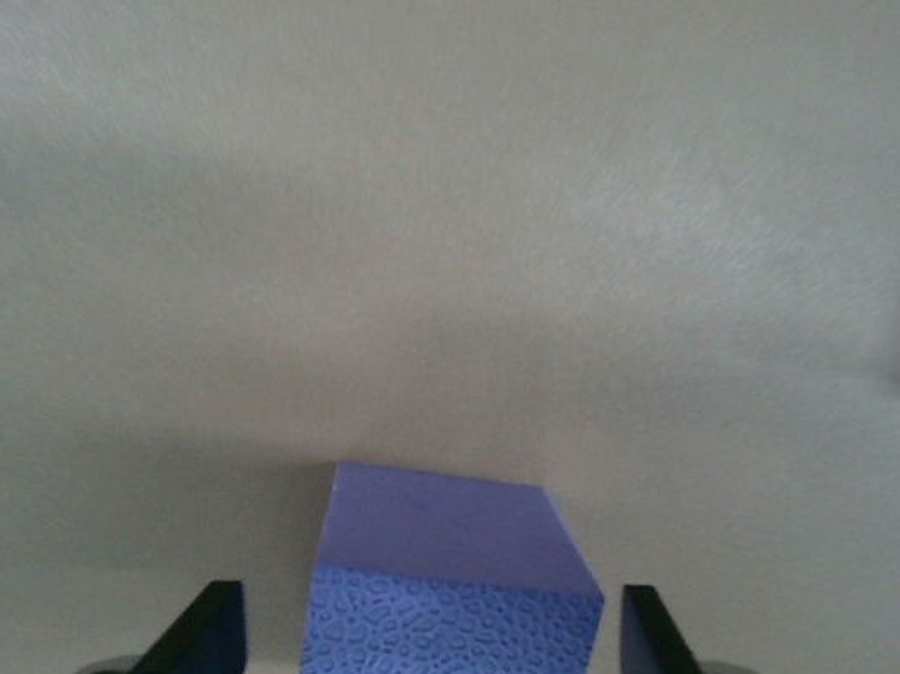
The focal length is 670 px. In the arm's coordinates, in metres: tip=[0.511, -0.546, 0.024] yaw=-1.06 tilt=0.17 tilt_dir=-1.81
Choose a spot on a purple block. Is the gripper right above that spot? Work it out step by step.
Purple block: pixel (444, 632)
Going straight down, the gripper lands at: (432, 624)
Gap right in the picture ≈ 0.001 m
Gap up in the picture ≈ 0.017 m
Picture right, in the arm's axes = (cos(yaw), sin(yaw)) = (cos(-1.06), sin(-1.06)) = (0.489, -0.872)
Picture up, in the arm's axes = (-sin(yaw), cos(yaw)) = (0.872, 0.489)
Move = gap right * picture right + gap up * picture up = 0.001 * (0.489, -0.872) + 0.017 * (0.872, 0.489) = (0.015, 0.007) m
Target = tip + move = (0.511, -0.546) + (0.015, 0.007) = (0.526, -0.539) m
Distance to move = sqrt(0.015^2 + 0.007^2) = 0.017 m
Lined up (within 0.02 m)? 0.017 < 0.02, so yes
